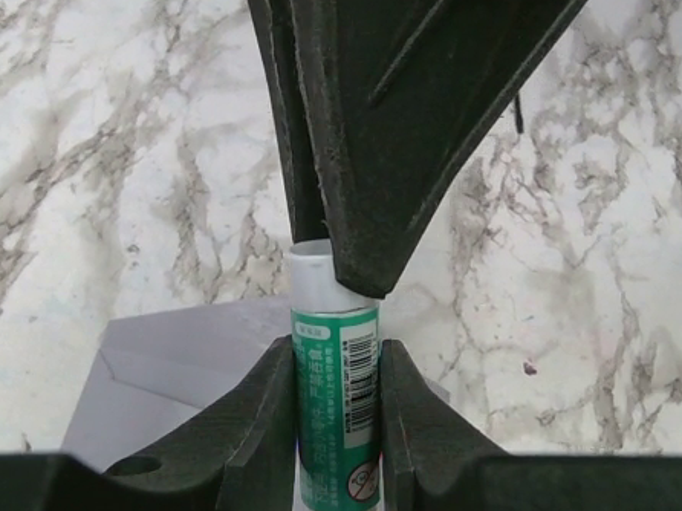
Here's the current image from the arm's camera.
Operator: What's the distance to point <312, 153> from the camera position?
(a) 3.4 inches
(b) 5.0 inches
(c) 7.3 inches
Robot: b
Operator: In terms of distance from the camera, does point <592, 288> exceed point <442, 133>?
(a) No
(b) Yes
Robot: b
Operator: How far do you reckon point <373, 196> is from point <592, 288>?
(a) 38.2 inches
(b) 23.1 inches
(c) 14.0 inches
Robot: c
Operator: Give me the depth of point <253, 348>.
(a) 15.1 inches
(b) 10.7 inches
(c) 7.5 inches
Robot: a
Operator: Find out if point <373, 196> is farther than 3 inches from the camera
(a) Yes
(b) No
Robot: a
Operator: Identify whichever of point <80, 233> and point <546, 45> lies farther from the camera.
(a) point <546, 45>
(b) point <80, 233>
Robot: b
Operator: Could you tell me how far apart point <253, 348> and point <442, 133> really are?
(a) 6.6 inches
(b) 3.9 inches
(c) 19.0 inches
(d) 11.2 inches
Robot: d
